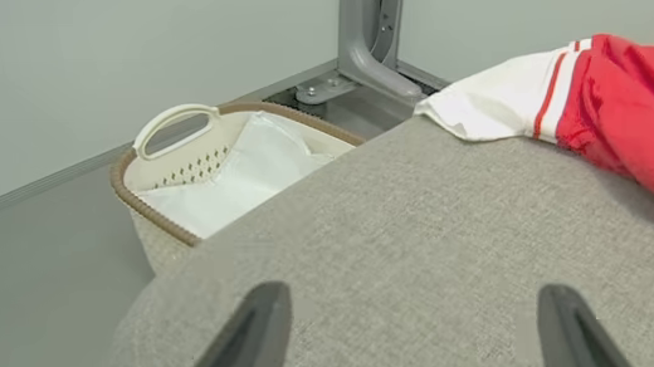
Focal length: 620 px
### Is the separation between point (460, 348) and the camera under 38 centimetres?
Yes.

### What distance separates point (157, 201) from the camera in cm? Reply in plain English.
That's 67.6 centimetres.

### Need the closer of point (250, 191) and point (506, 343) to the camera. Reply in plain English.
Point (506, 343), by the look of it.

